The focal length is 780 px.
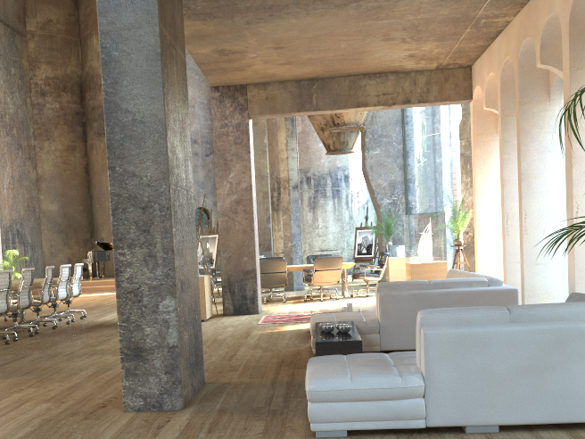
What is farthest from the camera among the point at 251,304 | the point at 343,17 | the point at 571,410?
the point at 251,304

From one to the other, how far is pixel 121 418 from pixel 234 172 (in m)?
8.26

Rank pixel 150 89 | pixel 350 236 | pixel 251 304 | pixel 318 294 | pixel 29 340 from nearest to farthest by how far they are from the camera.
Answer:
pixel 150 89 → pixel 29 340 → pixel 251 304 → pixel 318 294 → pixel 350 236

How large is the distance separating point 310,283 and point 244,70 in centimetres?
480

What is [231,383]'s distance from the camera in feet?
21.6

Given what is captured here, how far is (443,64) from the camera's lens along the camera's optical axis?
42.5ft

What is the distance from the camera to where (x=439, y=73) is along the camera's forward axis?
522 inches

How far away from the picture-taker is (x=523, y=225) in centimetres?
1032

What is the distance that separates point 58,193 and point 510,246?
1992 cm

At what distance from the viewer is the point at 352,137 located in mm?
22452

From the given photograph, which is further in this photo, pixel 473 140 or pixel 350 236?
pixel 350 236

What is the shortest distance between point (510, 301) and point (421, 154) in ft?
167

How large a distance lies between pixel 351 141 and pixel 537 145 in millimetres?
12281

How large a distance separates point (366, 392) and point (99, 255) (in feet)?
71.3

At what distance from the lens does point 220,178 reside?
13.3m

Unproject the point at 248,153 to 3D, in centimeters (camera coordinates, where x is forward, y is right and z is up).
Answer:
(1332, -75, 110)

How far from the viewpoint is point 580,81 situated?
836 centimetres

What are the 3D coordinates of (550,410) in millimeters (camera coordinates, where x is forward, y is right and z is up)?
(4533, 1482, -1102)

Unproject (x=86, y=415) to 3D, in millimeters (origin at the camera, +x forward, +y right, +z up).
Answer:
(5484, -1488, -1414)

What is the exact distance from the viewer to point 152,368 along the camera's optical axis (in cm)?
556

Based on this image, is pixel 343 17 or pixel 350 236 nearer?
pixel 343 17

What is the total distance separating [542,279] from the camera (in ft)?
33.8

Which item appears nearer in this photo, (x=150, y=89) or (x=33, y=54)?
(x=150, y=89)
